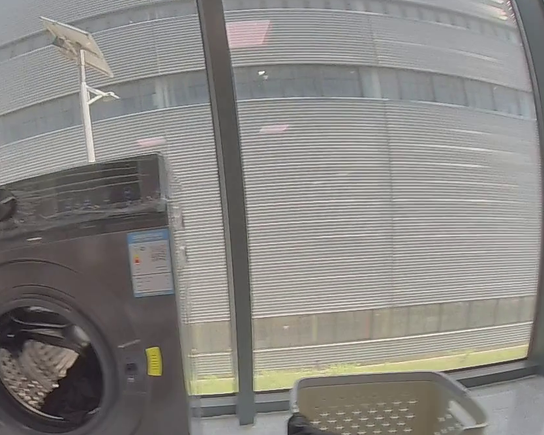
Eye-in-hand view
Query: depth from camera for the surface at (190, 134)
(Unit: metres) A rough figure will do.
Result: 1.23m, roughly.
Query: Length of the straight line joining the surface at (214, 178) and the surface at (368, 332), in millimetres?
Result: Estimated: 841mm.
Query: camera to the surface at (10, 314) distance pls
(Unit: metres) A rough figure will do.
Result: It's about 0.51m away.
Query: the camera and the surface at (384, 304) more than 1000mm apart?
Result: Yes
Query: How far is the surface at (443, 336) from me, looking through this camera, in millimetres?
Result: That's 1404mm.
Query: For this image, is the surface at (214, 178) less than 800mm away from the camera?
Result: No
